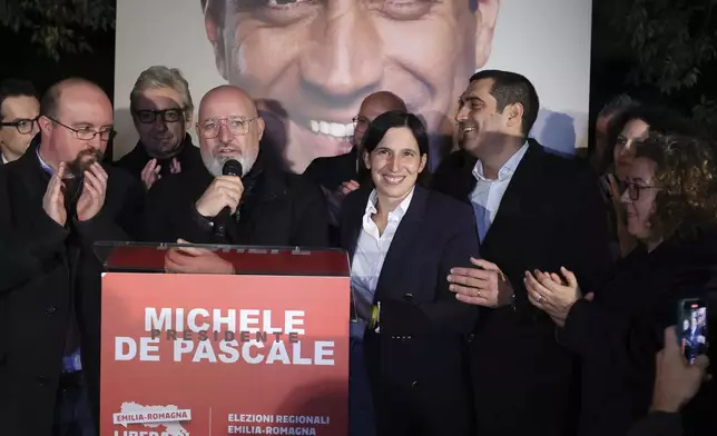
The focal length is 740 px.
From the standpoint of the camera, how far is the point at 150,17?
3676 millimetres

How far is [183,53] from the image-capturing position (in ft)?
12.1

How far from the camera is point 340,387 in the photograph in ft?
4.49

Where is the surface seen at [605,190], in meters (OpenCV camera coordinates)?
(1.04, -0.11, 3.12)

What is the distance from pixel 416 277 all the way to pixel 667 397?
0.87 m

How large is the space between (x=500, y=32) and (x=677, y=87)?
3.47ft

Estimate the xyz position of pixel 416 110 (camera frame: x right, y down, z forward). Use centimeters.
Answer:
(29, -54, 369)

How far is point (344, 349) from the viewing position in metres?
1.37

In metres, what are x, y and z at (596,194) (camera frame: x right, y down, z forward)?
(0.91, -0.09, 2.82)

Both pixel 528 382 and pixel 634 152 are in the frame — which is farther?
pixel 528 382

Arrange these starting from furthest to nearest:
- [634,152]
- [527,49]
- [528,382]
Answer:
1. [527,49]
2. [528,382]
3. [634,152]

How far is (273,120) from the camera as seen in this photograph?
3721 mm

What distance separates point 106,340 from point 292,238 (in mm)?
1290

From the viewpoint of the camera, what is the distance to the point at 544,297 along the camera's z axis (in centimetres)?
222

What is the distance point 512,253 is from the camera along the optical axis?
2.74m

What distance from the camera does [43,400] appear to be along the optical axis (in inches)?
94.8

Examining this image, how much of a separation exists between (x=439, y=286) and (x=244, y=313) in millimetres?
1164

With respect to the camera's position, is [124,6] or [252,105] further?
[124,6]

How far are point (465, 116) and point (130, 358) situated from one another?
2024 millimetres

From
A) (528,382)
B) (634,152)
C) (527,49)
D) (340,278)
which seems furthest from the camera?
(527,49)

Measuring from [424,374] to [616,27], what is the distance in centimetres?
251

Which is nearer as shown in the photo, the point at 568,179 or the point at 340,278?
the point at 340,278

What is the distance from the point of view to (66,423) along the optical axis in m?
2.53
